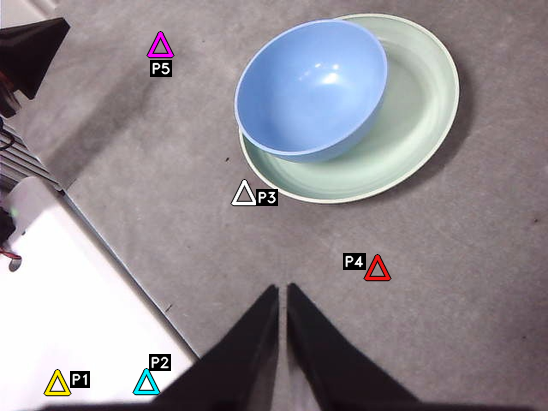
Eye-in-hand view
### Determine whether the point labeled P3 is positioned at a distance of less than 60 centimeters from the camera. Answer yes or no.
Yes

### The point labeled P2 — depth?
33.6 centimeters

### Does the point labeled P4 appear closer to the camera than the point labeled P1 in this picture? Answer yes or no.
Yes

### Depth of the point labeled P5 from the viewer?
51.1 centimeters

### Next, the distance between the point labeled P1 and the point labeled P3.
25.4 centimeters

